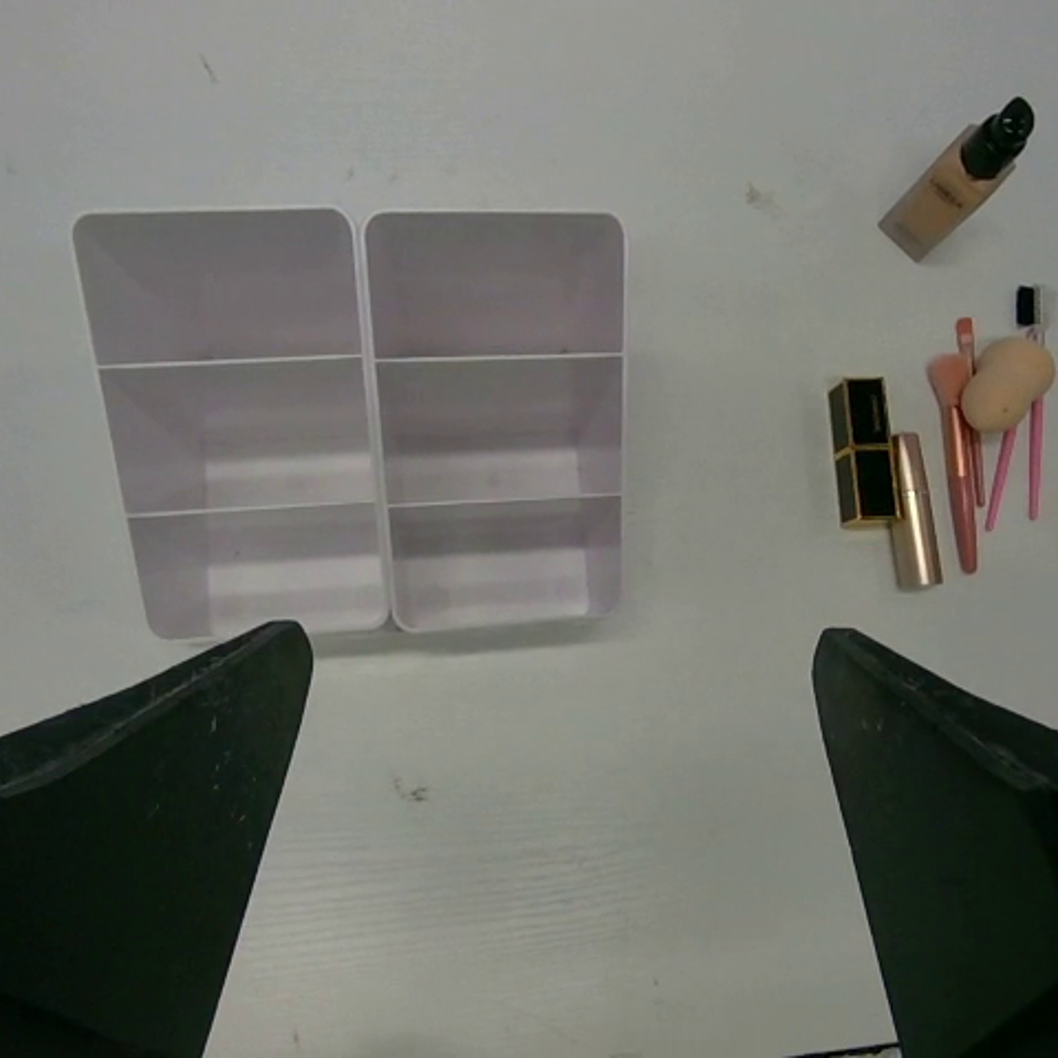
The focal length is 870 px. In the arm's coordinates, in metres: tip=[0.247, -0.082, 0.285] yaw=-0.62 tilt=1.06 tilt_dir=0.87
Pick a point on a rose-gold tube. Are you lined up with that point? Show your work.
Rose-gold tube: at (913, 510)
Where the gripper would land if lowered straight down: (498, 673)
Error right in the picture: about 0.205 m
Error up in the picture: about 0.083 m
Picture right, in the arm's axes = (cos(yaw), sin(yaw)) = (cos(-0.62), sin(-0.62)) = (0.814, -0.581)
Picture up, in the arm's axes = (-sin(yaw), cos(yaw)) = (0.581, 0.814)
Move = error right * picture right + error up * picture up = 0.205 * (0.814, -0.581) + 0.083 * (0.581, 0.814) = (0.215, -0.052) m
New position = tip + move = (0.247, -0.082) + (0.215, -0.052) = (0.462, -0.134) m
Distance to move = sqrt(0.215^2 + (-0.052)^2) = 0.221 m
Lined up (within 0.02 m)? 0.221 >= 0.02, so no
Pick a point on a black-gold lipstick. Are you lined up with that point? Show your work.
Black-gold lipstick: at (862, 452)
Where the gripper would land if lowered straight down: (498, 673)
Error right in the picture: about 0.177 m
Error up in the picture: about 0.110 m
Picture right, in the arm's axes = (cos(yaw), sin(yaw)) = (cos(-0.62), sin(-0.62)) = (0.814, -0.581)
Picture up, in the arm's axes = (-sin(yaw), cos(yaw)) = (0.581, 0.814)
Move = error right * picture right + error up * picture up = 0.177 * (0.814, -0.581) + 0.110 * (0.581, 0.814) = (0.208, -0.013) m
New position = tip + move = (0.247, -0.082) + (0.208, -0.013) = (0.455, -0.095) m
Distance to move = sqrt(0.208^2 + (-0.013)^2) = 0.208 m
Lined up (within 0.02 m)? 0.208 >= 0.02, so no
